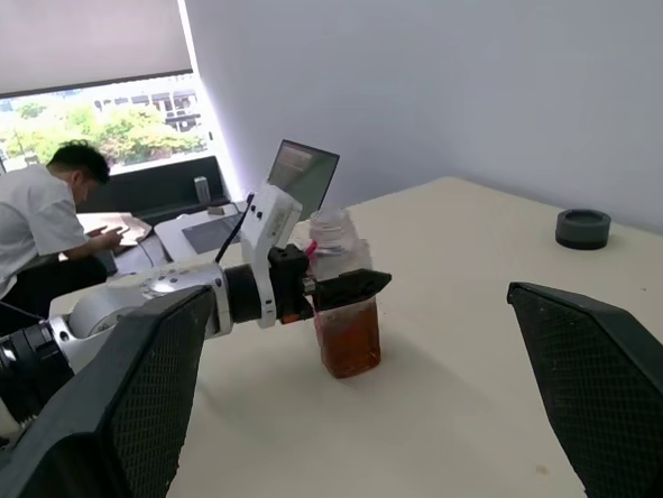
- measured depth of point <358, 436>: 0.338 metres.
- est. distance point <628, 363> to the drink at <350, 338>: 0.328 metres.
- further back: the drink at <350, 338> or point <422, 130>: Point <422, 130>.
- point <588, 236> vs the person at <27, 230> nearer: Point <588, 236>.
- farther item, point <628, 363> vs point <563, 223>: Point <563, 223>.
